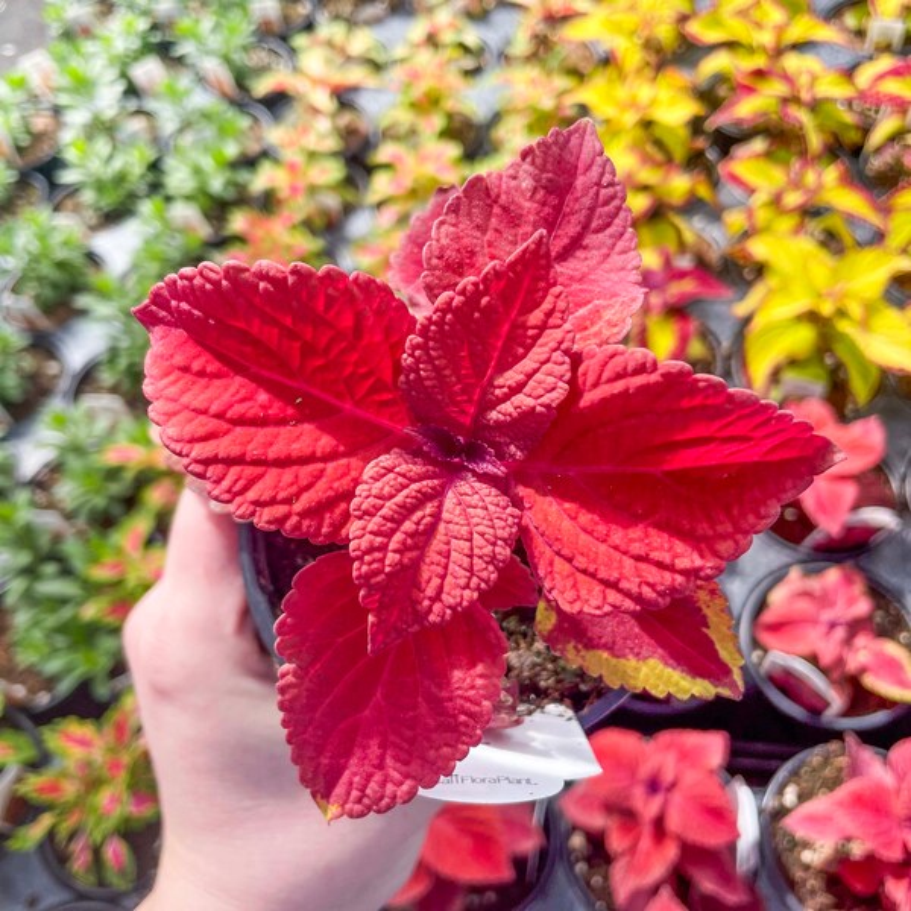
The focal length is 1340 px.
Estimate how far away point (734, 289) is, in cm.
81.6
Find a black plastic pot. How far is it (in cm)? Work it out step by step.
Location: (767, 849)
Opposite edges: (772, 907), (788, 759)
Span in the image = √((788 - 772)² + (907 - 759)²) = 149 px
Physical span ≈ 7.0 cm
Distance = focal length · physical span / span in the image = 1340 · 7.0 / 149 = 63.0 cm
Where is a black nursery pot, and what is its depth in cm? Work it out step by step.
Location: (767, 832)
Opposite edges: (794, 910), (803, 750)
Span in the image = √((803 - 794)² + (910 - 750)²) = 160 px
Physical span ≈ 7.6 cm
Distance = focal length · physical span / span in the image = 1340 · 7.6 / 160 = 63.6 cm
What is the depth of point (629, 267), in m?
0.402
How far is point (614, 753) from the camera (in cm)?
61.7
